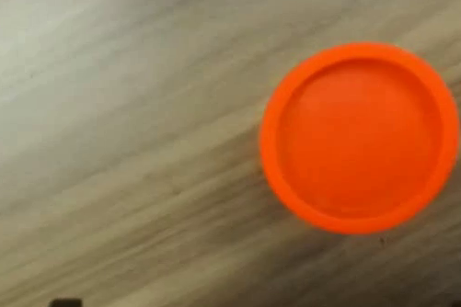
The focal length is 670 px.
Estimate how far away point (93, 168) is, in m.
0.244
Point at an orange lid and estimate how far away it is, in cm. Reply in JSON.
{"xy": [358, 138], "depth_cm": 18.1}
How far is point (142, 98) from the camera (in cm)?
23.7
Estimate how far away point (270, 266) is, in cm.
24.5
